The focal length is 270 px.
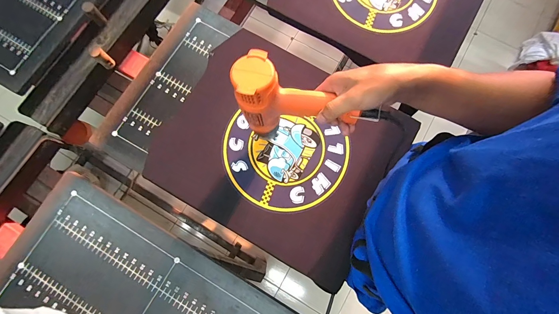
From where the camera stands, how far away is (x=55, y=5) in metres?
0.64

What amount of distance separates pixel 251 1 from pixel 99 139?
0.47 meters

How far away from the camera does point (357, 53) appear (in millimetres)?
635

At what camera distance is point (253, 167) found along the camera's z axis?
22.15 inches

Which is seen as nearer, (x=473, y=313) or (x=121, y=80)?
(x=473, y=313)

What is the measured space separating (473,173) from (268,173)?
1.179 feet

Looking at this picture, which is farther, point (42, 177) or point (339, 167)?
point (42, 177)

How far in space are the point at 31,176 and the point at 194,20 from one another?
517mm

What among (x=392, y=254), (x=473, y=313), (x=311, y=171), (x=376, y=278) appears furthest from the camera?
(x=311, y=171)

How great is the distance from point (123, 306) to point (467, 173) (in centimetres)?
62.1

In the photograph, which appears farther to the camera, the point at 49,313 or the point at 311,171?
the point at 311,171

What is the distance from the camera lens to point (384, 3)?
659 mm

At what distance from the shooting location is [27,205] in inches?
25.50

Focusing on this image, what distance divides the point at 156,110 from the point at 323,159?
14.93 inches

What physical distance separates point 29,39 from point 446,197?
3.150 ft

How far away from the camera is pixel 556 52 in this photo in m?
1.44

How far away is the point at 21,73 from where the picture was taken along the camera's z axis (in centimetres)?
62.0

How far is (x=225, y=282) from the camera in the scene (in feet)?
1.68

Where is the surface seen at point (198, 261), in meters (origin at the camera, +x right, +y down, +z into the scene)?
(-0.156, 0.202, 0.515)

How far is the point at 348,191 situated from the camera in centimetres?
57.4

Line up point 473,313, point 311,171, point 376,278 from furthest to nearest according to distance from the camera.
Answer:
point 311,171, point 376,278, point 473,313

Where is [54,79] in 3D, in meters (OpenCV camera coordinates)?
(-0.537, -0.184, 0.636)

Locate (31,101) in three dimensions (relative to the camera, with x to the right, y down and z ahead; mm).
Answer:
(-572, -128, 616)
